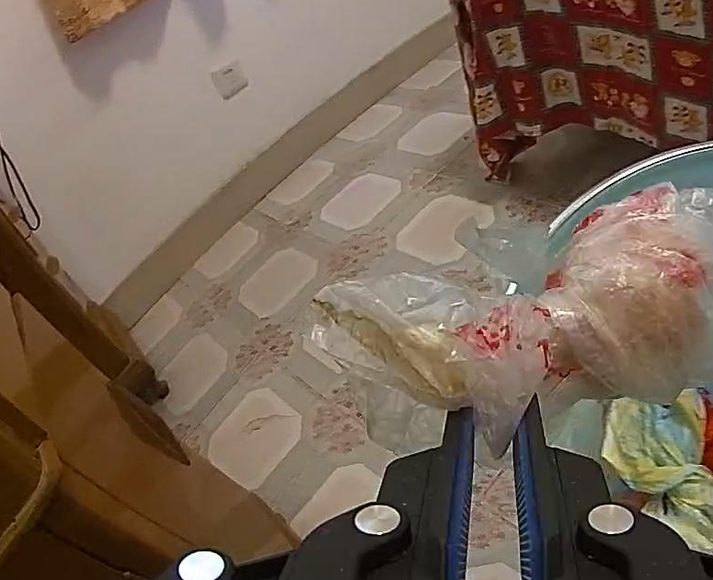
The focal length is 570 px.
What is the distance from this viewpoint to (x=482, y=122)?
1.086 metres

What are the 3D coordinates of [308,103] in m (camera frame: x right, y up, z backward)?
(-0.163, 0.562, -1.677)

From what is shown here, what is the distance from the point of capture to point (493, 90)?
1013mm

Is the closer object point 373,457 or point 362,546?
point 362,546

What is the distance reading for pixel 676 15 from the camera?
2.090 feet

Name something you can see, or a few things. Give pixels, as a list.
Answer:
- knotted clear plastic bag [609,309]

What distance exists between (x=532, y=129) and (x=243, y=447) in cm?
82.2

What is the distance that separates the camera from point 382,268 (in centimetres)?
122.4

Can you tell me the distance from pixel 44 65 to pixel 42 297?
57.2 centimetres

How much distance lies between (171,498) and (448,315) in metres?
0.450

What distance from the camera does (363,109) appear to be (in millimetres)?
1777

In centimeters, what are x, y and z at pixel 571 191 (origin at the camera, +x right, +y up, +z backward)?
(44.4, 20.8, -111.1)

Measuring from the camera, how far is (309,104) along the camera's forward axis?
1678mm

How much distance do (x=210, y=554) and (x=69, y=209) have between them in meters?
1.478

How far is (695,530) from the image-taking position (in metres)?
0.236

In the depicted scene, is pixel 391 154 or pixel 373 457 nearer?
pixel 373 457

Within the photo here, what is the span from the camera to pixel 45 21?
111.1cm

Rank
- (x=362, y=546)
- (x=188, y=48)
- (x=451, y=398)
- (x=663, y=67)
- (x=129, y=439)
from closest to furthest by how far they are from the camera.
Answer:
(x=362, y=546) → (x=451, y=398) → (x=129, y=439) → (x=663, y=67) → (x=188, y=48)
